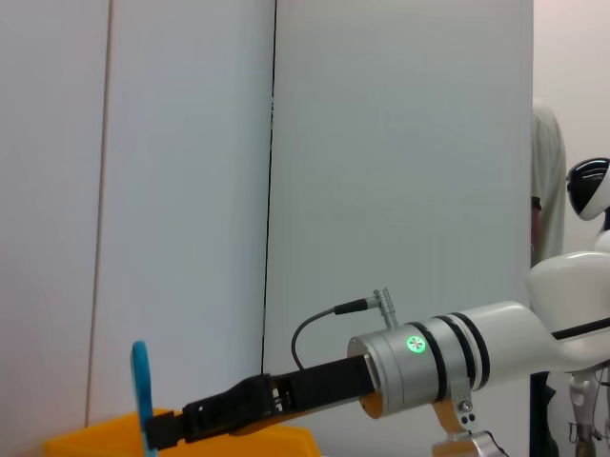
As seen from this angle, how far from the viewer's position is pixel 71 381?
547mm

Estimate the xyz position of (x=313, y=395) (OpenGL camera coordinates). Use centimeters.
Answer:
(0.9, -10.8, -38.0)

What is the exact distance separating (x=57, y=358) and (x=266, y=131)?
51.4 centimetres

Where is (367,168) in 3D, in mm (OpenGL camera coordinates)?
(105, 97, -890)

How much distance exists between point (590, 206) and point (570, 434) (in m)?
0.941

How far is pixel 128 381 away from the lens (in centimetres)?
62.6

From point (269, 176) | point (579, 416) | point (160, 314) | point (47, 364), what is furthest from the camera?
point (579, 416)

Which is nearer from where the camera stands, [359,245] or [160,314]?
[160,314]

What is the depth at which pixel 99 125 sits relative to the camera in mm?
568

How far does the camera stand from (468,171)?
83.5 centimetres

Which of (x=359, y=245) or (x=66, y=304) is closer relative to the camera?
(x=66, y=304)

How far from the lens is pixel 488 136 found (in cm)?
82.7

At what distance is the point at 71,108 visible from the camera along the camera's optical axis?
1.755 ft

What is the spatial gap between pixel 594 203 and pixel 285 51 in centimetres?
148.6

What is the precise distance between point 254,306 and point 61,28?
51.1 centimetres

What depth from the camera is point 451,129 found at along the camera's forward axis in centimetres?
84.6

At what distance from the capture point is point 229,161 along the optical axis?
818mm

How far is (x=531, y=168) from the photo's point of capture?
2.655 ft

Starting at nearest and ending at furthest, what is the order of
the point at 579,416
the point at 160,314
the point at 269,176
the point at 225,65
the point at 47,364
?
1. the point at 47,364
2. the point at 160,314
3. the point at 225,65
4. the point at 269,176
5. the point at 579,416

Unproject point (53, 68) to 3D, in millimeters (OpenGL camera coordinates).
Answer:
(-215, 144, -515)

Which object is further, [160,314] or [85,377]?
[160,314]

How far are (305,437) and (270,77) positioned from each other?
1.962 feet

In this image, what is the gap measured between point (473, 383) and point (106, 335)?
0.366 meters
